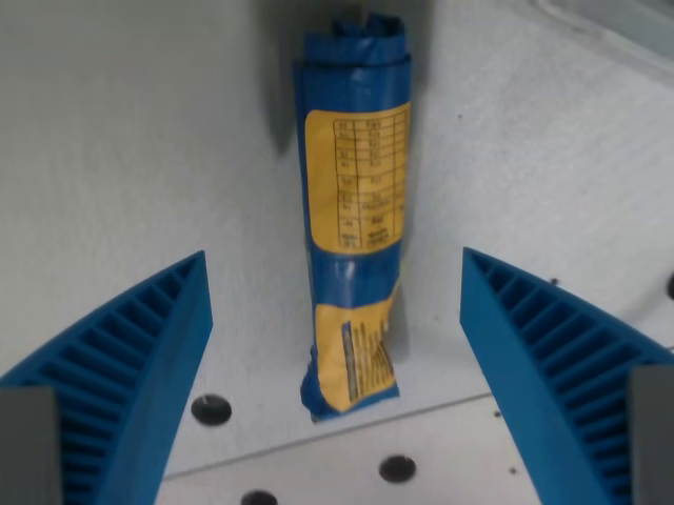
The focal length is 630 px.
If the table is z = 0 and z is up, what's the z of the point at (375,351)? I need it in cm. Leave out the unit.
3.0
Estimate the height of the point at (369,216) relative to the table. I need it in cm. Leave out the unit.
3.4
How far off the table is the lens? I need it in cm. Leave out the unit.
22.9
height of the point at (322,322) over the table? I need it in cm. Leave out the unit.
2.9
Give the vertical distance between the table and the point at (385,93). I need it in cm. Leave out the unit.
3.4
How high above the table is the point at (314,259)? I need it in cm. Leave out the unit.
2.6
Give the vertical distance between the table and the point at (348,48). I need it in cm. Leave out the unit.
3.1
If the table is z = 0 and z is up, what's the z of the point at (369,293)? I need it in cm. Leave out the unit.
3.3
